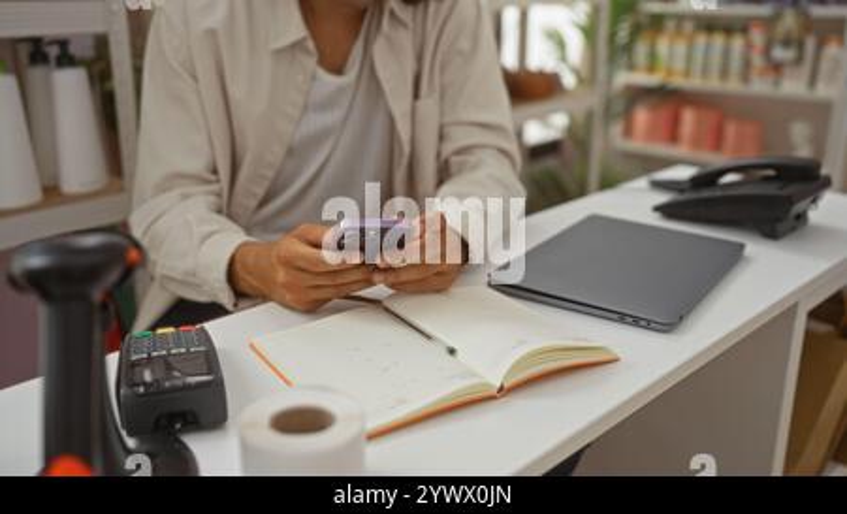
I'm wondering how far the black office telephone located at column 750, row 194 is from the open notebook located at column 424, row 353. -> 0.51 metres
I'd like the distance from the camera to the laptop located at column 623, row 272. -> 1.23 metres
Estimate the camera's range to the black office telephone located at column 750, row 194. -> 1.37 metres
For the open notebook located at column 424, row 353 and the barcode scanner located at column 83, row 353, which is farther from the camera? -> the open notebook
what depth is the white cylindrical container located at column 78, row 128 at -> 1.62 metres
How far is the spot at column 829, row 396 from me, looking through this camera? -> 1.45 metres
